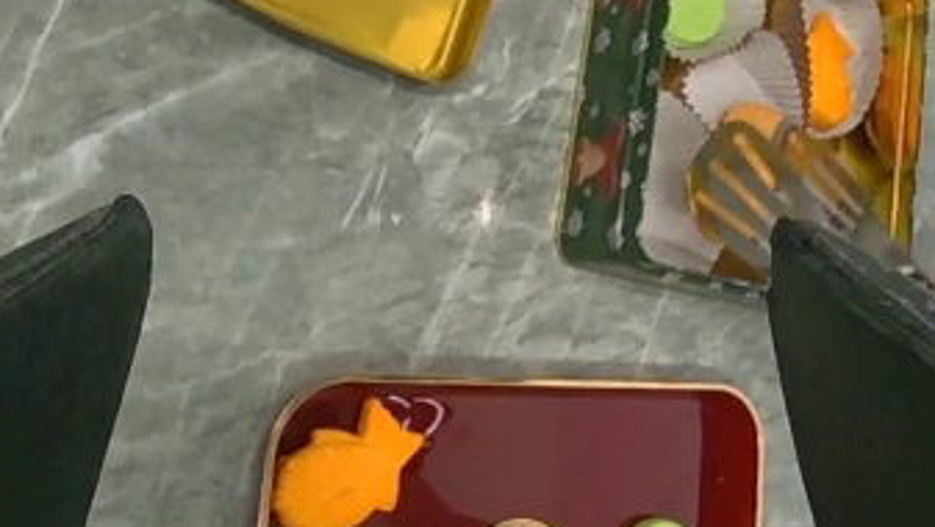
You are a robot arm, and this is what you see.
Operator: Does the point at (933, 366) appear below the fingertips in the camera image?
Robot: Yes.
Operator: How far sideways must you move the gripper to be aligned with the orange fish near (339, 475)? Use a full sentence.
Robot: The left-right offset of the orange fish near (339, 475) with respect to the end effector is 5.1 centimeters left.
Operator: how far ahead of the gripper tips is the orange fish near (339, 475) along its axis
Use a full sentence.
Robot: In the gripper's forward direction, the gap from the tips to the orange fish near (339, 475) measures 6.2 centimeters.
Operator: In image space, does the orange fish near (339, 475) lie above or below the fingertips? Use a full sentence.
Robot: In the camera image, the orange fish near (339, 475) is below the fingertips.
